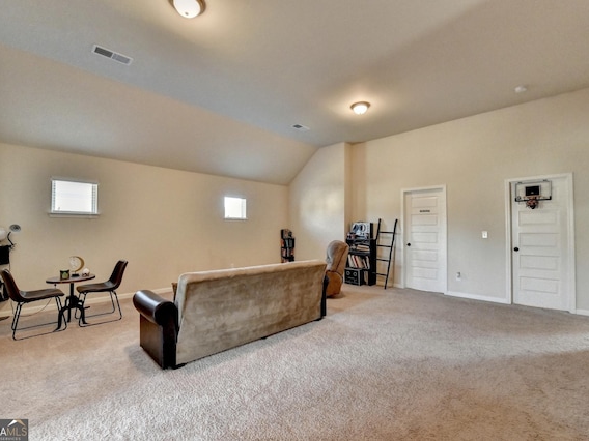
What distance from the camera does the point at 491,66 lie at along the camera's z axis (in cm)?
358

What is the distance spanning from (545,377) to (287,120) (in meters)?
5.00

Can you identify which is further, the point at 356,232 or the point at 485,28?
the point at 356,232

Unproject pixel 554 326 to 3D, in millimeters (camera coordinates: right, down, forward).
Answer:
(3390, 1387, 3710)

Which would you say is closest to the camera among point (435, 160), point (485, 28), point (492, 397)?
point (492, 397)

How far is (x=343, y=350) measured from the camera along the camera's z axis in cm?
300

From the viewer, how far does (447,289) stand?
18.0 feet

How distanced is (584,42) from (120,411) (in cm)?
563

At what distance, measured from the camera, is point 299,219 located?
7.86 meters

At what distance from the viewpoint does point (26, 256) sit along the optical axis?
170 inches

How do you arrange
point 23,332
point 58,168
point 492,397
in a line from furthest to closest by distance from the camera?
point 58,168, point 23,332, point 492,397

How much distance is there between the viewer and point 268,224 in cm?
771

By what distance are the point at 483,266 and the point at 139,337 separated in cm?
550

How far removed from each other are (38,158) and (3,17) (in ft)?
7.61

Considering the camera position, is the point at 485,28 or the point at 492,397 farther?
the point at 485,28

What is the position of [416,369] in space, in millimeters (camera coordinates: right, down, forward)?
(1119, 1366, 2611)

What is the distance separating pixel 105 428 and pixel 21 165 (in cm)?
439

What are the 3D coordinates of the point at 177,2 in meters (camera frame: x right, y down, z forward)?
(-1.02, -1.91, 2.49)

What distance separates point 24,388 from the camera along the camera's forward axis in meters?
2.28

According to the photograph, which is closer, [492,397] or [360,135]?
[492,397]

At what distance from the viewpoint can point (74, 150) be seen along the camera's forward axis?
4.72 metres

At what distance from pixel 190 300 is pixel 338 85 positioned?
11.2 feet

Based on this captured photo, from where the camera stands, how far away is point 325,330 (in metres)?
3.55
